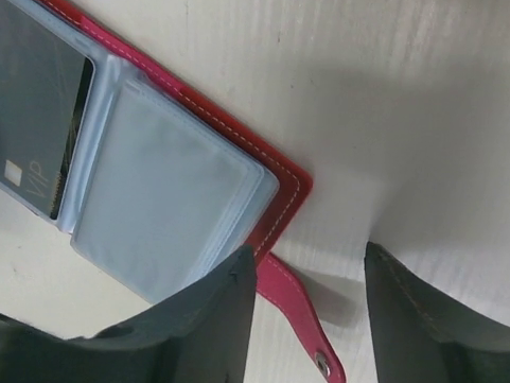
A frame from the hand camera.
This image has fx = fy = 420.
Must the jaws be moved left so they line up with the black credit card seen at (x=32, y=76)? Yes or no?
yes
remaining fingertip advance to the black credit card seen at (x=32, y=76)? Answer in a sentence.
Only counting the approach direction, the black credit card seen at (x=32, y=76) is forward of the fingertip plane by 5.8 centimeters.
